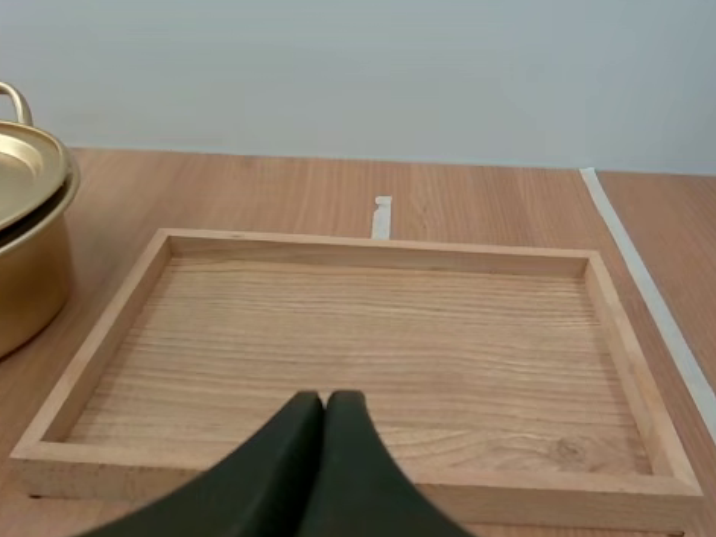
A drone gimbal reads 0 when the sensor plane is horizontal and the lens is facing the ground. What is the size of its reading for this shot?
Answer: about 53 deg
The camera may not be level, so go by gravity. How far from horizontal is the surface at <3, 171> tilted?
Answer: about 11 deg
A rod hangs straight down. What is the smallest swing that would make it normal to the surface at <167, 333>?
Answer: about 0 deg
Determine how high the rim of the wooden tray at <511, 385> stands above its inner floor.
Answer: about 16 mm
